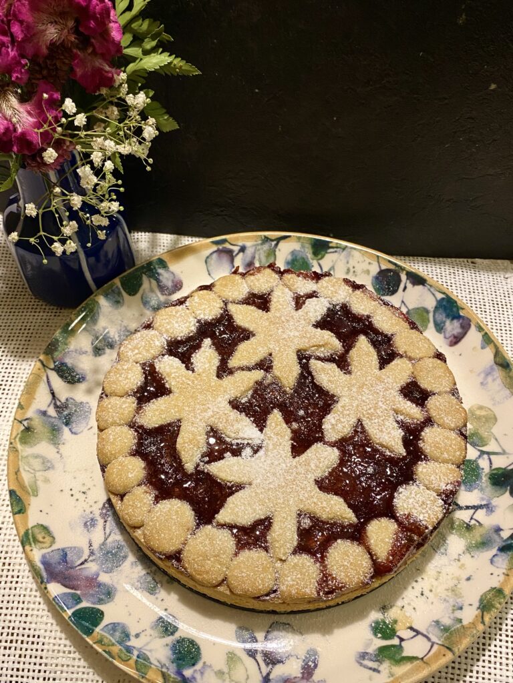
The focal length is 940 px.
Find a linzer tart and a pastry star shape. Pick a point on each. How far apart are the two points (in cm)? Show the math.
Linzer tart: pixel (280, 437), depth ≈ 60.2 cm
Pastry star shape: pixel (280, 487), depth ≈ 58.3 cm
Gap across the image ≈ 2.9 cm
Depth gap = 60.2 − 58.3 = 1.9 cm
Straight-line distance = √(gap across the image² + depth gap²) = √(2.9² + 1.9²) = 3.5 cm
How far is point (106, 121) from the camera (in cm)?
58.2
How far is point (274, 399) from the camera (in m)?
0.622
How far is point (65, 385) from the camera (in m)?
0.660
